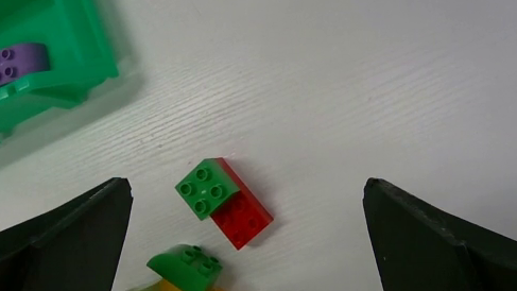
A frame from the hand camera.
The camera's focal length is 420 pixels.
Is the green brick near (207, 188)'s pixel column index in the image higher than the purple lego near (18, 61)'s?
yes

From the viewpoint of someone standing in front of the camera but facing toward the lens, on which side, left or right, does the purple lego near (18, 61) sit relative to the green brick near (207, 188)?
right

